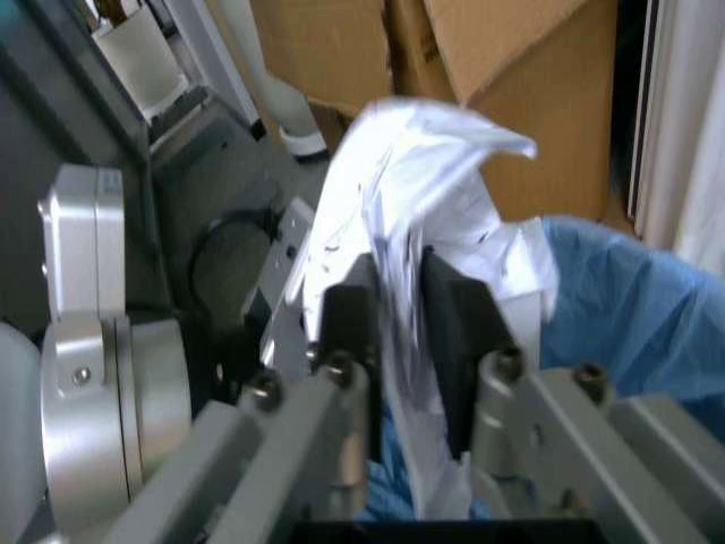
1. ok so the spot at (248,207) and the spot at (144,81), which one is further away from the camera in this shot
The spot at (144,81)
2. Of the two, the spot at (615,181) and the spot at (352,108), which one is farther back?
The spot at (615,181)
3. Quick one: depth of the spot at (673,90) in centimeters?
50.4 cm
